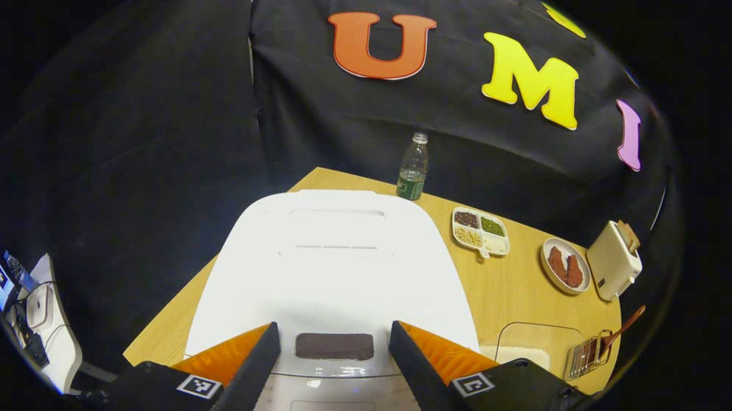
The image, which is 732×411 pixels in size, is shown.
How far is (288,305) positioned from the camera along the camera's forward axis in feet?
0.51

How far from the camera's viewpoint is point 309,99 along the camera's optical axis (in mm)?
655

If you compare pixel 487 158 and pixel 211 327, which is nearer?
pixel 211 327

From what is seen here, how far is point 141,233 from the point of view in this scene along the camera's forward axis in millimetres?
462

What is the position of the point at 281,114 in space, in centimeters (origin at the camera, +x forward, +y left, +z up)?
(70.3, 27.0, 35.8)

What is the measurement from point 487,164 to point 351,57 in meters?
0.53

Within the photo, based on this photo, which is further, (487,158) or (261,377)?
(487,158)

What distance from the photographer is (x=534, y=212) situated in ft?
2.19

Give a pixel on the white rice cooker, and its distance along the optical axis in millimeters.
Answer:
(334, 271), 191 millimeters

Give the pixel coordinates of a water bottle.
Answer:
(413,167)

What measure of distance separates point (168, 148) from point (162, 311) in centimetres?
50.8

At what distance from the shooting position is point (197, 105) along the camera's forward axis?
0.49m

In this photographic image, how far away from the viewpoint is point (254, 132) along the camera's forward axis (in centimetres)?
70.4

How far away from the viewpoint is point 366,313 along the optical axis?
0.16 m

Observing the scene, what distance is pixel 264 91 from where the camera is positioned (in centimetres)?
65.0

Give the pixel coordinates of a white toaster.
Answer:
[615, 260]

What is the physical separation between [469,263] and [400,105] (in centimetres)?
50.1

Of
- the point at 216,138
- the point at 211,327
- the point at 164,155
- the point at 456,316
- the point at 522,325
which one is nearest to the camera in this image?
the point at 211,327

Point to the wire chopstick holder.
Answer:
(584, 357)

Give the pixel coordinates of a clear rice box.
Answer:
(530,341)

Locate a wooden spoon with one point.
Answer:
[626, 329]

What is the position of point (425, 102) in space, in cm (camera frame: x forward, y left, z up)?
(59.7, -17.5, 33.6)

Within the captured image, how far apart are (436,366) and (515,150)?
0.71 meters
